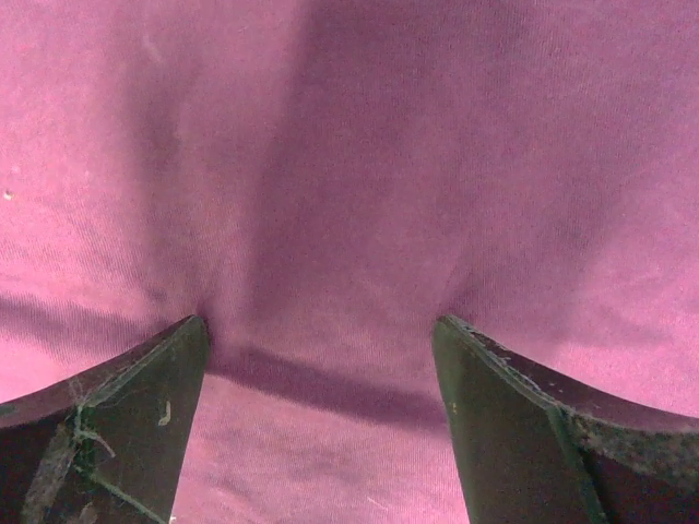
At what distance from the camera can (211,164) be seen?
0.431 ft

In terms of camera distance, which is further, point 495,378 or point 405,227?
point 405,227

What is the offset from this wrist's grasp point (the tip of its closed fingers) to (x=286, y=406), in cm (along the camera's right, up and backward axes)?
(-1.2, -3.1, -1.3)

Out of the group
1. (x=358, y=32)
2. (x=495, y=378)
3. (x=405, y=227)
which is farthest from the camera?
(x=405, y=227)

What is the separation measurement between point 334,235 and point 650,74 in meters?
0.10

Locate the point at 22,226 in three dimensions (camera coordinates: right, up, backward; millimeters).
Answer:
(-96, 10, -133)

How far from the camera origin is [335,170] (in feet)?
0.44

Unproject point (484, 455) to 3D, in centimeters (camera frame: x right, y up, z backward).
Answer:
(2.9, -4.3, -10.5)

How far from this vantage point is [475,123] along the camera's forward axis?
0.439ft

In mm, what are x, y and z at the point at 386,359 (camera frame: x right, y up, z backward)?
(12, -32, -159)

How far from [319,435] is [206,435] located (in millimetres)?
40

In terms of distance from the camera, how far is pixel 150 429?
0.10 meters

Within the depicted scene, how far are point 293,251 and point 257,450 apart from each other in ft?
0.25

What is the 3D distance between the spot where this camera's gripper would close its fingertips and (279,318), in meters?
0.01

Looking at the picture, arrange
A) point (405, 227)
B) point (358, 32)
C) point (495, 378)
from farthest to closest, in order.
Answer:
point (405, 227) → point (358, 32) → point (495, 378)

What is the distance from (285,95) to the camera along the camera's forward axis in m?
0.13

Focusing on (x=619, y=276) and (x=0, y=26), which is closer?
(x=0, y=26)

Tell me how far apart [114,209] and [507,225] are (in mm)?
116

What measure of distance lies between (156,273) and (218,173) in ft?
0.12

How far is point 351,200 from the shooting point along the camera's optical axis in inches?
5.45

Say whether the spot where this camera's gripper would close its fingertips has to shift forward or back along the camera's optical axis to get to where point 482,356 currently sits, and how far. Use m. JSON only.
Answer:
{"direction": "back", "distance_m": 0.042}

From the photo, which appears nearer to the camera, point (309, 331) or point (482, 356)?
point (482, 356)

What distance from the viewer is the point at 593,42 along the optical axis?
0.424 ft

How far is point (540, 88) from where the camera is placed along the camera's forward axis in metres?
0.13

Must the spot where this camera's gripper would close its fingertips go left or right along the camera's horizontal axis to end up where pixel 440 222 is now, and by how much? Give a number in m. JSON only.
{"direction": "right", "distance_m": 0.037}

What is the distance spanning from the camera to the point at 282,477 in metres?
0.17

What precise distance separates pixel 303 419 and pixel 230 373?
3.1 centimetres
